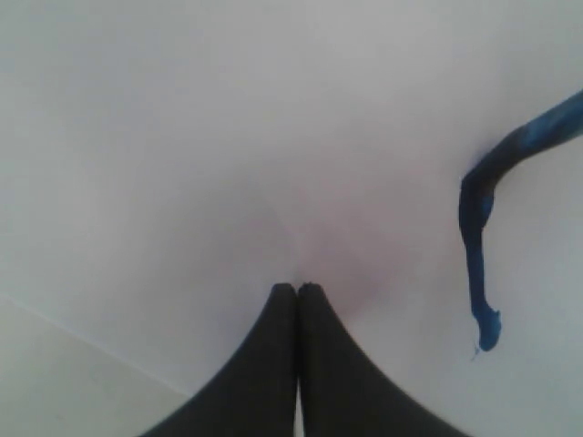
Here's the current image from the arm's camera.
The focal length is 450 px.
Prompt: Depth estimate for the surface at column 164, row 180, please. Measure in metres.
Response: It's about 0.124 metres away.

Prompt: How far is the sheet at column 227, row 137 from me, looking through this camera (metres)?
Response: It's about 0.132 metres away.

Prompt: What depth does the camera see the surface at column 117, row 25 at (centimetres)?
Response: The depth is 12.6 centimetres.

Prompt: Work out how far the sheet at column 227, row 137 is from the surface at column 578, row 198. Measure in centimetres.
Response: Roughly 13.9 centimetres in a straight line.

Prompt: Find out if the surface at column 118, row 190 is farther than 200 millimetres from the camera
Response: no

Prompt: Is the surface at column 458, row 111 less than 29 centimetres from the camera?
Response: yes

